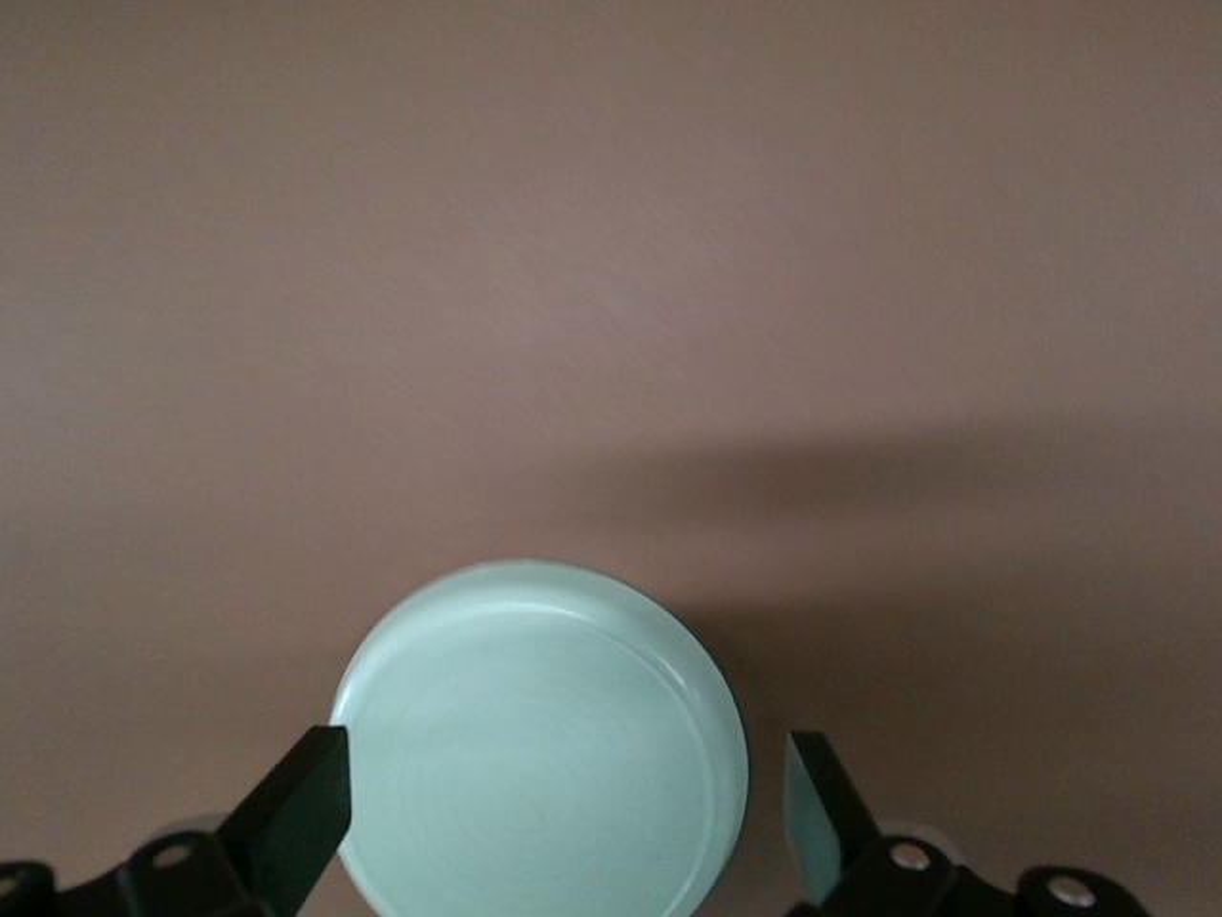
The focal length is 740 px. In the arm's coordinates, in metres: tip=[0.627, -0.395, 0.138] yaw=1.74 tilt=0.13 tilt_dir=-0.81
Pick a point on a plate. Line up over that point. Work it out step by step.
Plate: at (548, 749)
Going straight down, the gripper lands at: (629, 561)
Offset right in the image ~ -0.031 m
Offset up in the image ~ -0.069 m
Image right, in the arm's axes = (cos(yaw), sin(yaw)) = (cos(1.74), sin(1.74)) = (-0.168, 0.986)
Image up, in the arm's axes = (-sin(yaw), cos(yaw)) = (-0.986, -0.168)
Move = offset right * image right + offset up * image up = -0.031 * (-0.168, 0.986) + (-0.069) * (-0.986, -0.168) = (0.073, -0.019) m
Goal = tip + move = (0.627, -0.395) + (0.073, -0.019) = (0.700, -0.414) m
Length of the move = sqrt(0.073**2 + (-0.019)**2) = 0.075 m
Lined up to begin with (within 0.02 m)? 0.075 >= 0.02, so no
